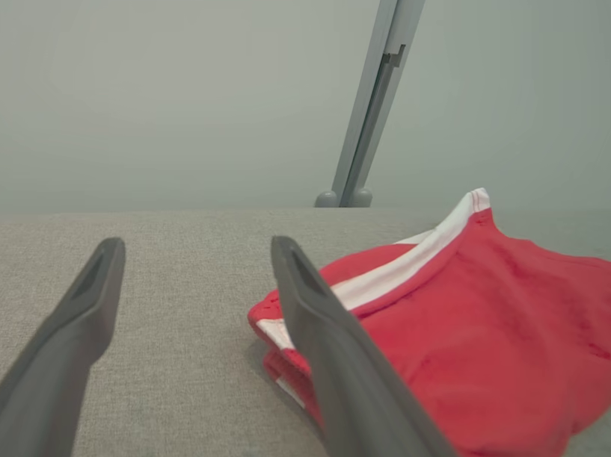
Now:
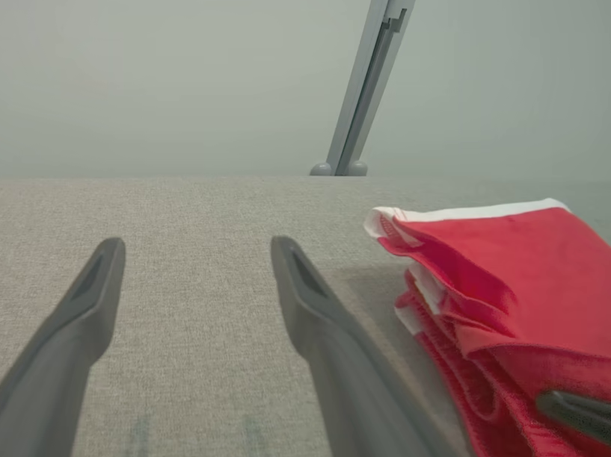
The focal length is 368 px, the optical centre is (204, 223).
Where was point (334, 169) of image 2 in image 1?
[339, 198]
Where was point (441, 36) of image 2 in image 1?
[440, 69]
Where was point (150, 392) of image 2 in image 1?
[169, 428]
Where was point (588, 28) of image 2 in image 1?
[583, 58]
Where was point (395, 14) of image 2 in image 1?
[395, 49]
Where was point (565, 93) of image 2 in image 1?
[564, 120]
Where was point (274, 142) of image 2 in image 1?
[280, 172]
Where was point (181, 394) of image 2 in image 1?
[198, 431]
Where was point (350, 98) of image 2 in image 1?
[353, 129]
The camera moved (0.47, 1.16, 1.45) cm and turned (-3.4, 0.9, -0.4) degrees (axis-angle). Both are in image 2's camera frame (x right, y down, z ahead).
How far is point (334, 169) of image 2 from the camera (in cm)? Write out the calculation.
Match in image 1: (339, 198)
Lens distortion: small
Corrected for the turn = (339, 198) rotated by (3.4, -0.9, 0.4) degrees = (333, 177)
Disparity in y = 177 - 169 = 8 px, too small to triangulate
Estimated depth ≈ 72.5 cm
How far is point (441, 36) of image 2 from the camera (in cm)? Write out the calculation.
Match in image 1: (440, 69)
Lens distortion: too large to triangulate
Estimated depth ≈ 58.9 cm
